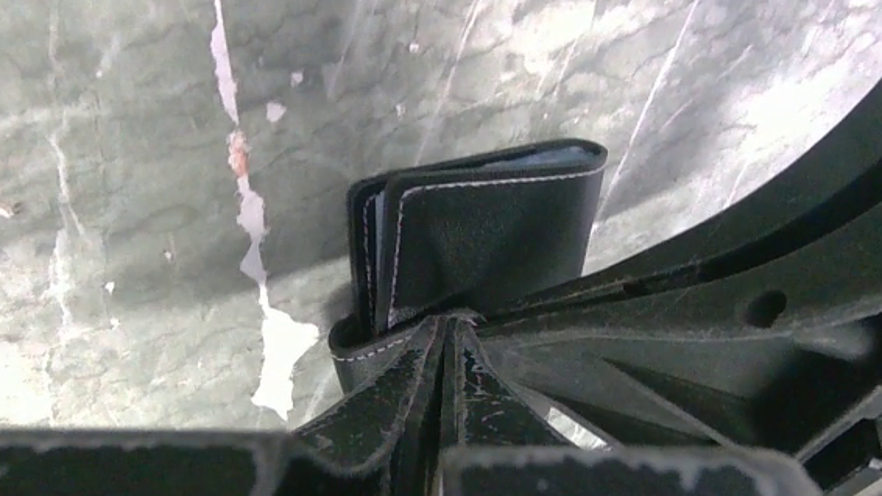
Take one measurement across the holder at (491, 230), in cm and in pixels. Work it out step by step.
Real size ≈ 7.4 cm
Edge pixels: (353, 286), (605, 160)
Size in the image = √((605 - 353)² + (286 - 160)²) = 282 px
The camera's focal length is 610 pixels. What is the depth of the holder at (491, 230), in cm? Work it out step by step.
Depth = focal length · real size / size in the image = 610 · 7.4 / 282 = 16.0 cm
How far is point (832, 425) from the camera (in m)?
0.121
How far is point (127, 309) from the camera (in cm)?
13.7
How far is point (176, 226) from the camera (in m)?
0.134
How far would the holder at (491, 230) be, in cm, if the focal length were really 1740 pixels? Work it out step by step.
Depth = focal length · real size / size in the image = 1740 · 7.4 / 282 = 45.7 cm
